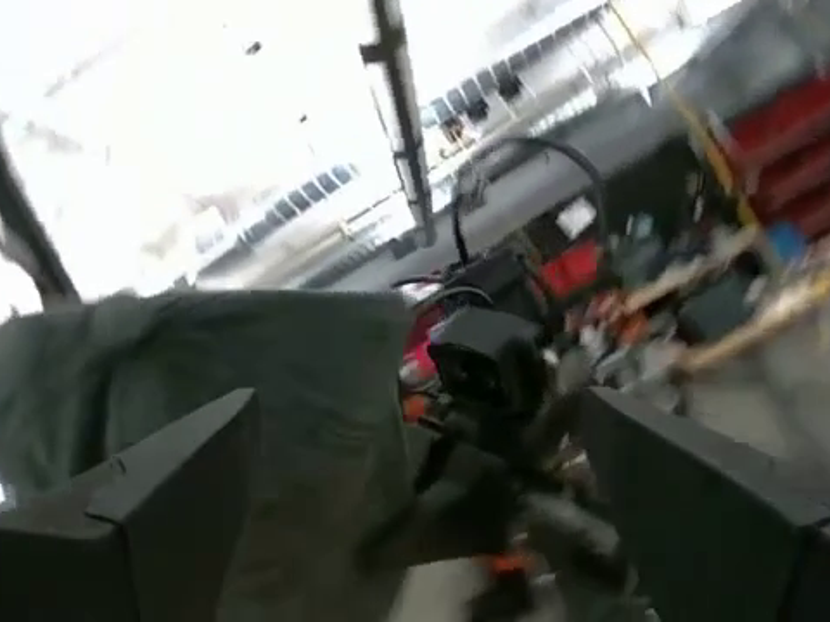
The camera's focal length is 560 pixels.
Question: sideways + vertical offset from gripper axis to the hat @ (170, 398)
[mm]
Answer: 67 millimetres to the left / 24 millimetres down

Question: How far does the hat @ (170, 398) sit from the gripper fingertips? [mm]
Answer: Approximately 85 millimetres

